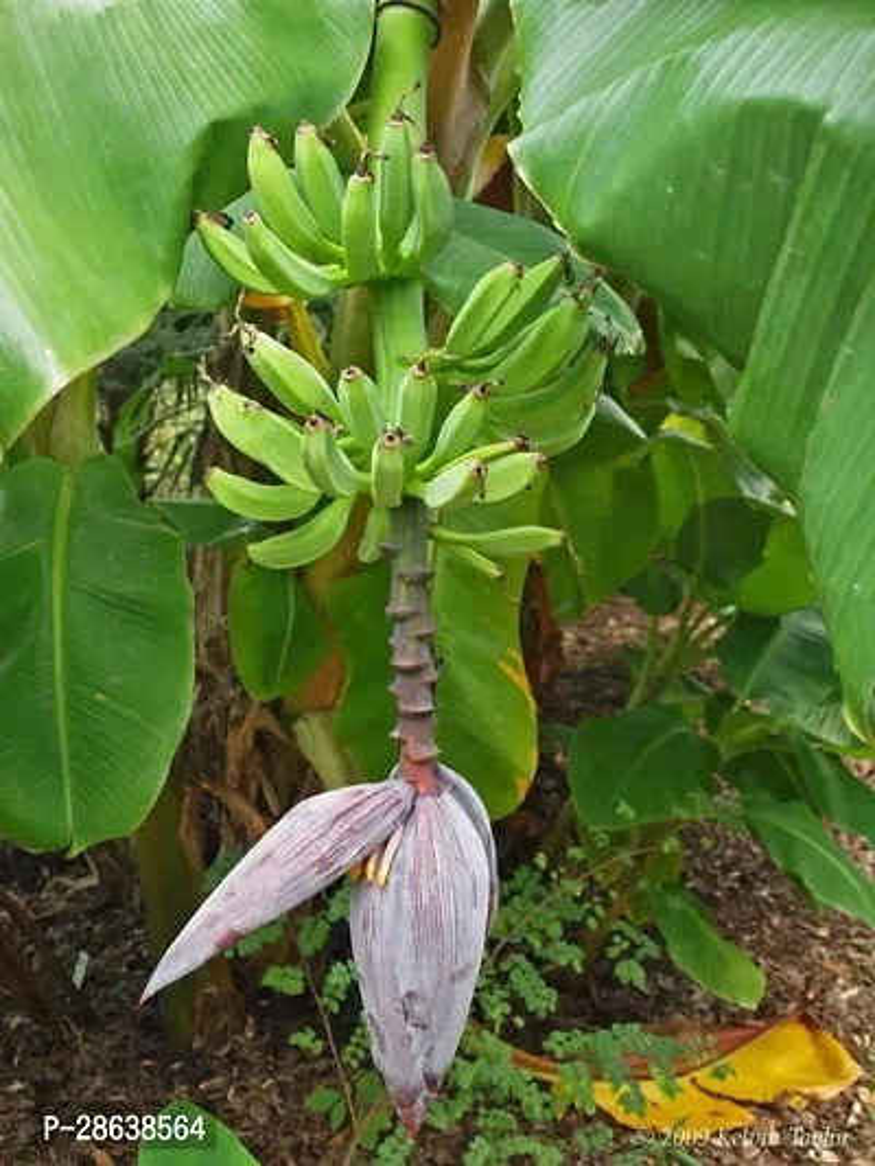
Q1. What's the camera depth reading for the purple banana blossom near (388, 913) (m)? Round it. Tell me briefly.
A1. About 1.3 m.

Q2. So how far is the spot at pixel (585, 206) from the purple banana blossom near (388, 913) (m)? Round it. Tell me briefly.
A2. That's roughly 0.6 m.

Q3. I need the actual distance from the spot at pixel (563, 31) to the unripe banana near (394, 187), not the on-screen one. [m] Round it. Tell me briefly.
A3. Roughly 0.2 m.

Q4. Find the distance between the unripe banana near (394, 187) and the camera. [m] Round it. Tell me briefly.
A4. Maybe 1.4 m.

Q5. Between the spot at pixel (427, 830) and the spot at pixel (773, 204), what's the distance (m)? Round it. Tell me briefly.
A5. It comes to 0.6 m.

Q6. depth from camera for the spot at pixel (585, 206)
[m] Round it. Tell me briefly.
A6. 1.4 m from the camera.

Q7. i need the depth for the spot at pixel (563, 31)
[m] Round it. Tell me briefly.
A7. That's 1.5 m.

